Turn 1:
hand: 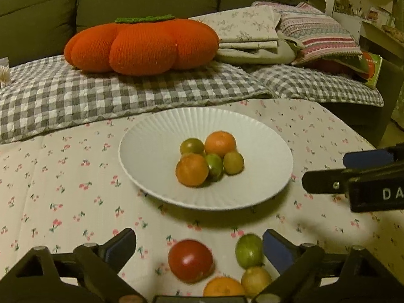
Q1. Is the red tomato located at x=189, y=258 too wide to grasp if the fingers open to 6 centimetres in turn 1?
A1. No.

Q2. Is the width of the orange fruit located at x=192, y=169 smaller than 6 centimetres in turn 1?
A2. Yes.

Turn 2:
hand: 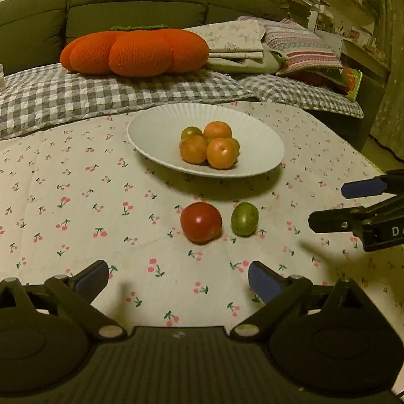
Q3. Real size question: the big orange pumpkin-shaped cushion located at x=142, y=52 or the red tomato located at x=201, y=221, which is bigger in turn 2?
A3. The big orange pumpkin-shaped cushion.

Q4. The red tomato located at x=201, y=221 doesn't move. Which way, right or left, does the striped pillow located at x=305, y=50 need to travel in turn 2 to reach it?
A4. Left.

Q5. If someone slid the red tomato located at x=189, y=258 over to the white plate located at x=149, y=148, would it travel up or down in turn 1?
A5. Up.

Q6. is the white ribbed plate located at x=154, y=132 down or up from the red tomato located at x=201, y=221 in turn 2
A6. Up.

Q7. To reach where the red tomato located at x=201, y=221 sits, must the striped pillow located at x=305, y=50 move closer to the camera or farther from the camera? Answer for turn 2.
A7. Closer.

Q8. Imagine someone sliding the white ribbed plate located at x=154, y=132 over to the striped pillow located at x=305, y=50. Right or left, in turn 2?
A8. Right.

